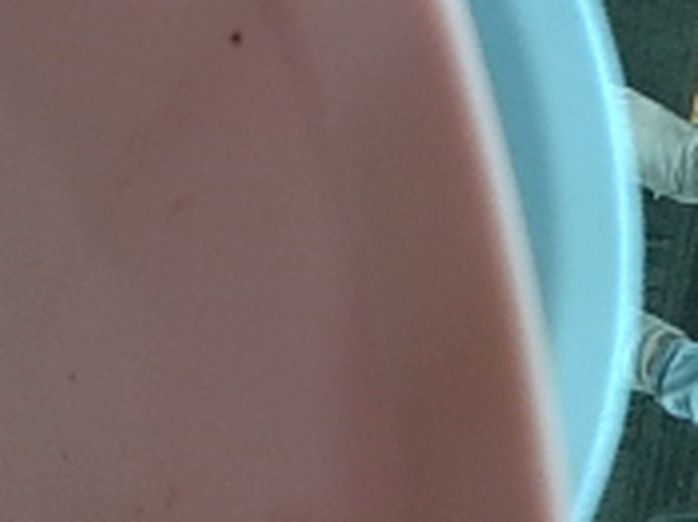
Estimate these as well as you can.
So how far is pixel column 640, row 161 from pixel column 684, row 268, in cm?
Close to 21.8 centimeters.
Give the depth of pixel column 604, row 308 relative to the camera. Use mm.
Estimated at 146 millimeters.
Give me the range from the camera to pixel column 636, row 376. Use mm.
The depth is 1460 millimeters.
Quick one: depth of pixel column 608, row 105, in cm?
Depth: 14.5 centimeters.
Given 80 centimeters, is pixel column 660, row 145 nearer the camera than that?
No
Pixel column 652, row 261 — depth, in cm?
155.3 centimeters or so.
